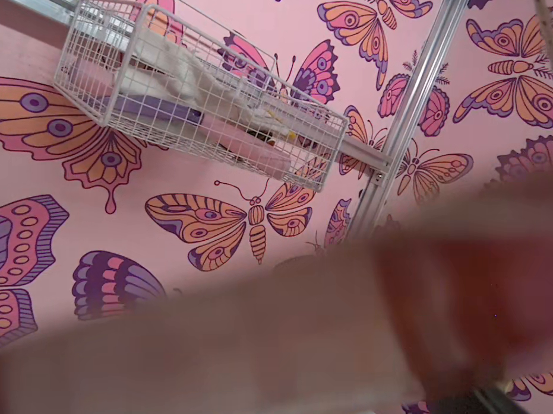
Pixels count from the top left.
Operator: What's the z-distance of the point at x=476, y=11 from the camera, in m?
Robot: 0.795m.
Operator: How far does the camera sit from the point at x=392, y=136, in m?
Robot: 0.856m.
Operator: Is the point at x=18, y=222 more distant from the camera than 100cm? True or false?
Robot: False.
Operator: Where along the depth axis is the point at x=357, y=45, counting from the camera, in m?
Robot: 0.697m.
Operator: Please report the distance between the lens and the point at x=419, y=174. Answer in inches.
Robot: 33.3in.
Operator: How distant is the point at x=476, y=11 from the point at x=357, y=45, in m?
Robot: 0.290m.
